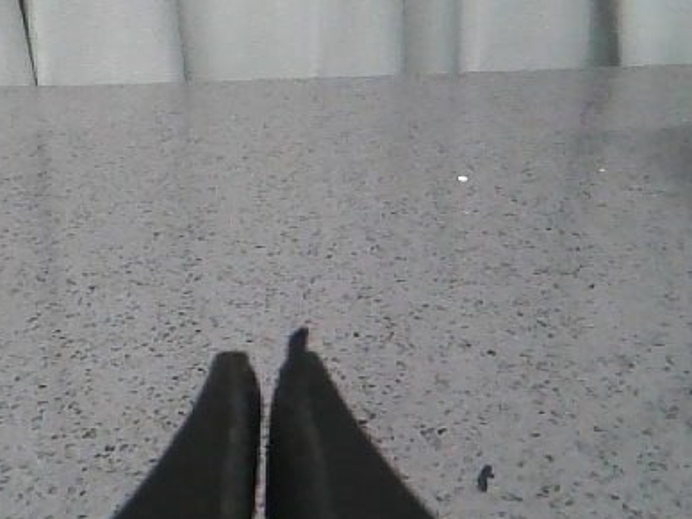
Prompt: So how far away from us is the spot at pixel column 644, row 375 in this picture? Tell me briefly.
Response: I'd say 30.0 centimeters.

Prompt: From this vantage point, how far off is the spot at pixel column 38, row 118? Tell me briefly.
Response: 53.5 centimeters from the camera.

Prompt: i need the depth for the spot at pixel column 195, row 430
Tell me briefly.
Response: About 9.1 centimeters from the camera.

Prompt: What's the distance to the spot at pixel column 541, row 0 from the camera position? Tell me briefly.
Response: 62.2 centimeters or so.

Prompt: which one closer to camera, the spot at pixel column 181, row 161 or the spot at pixel column 109, row 236? Tell me briefly.
Response: The spot at pixel column 109, row 236, by the look of it.

Prompt: Quick one: depth of the spot at pixel column 646, row 455? Tell me briefly.
Response: About 26.5 centimeters.

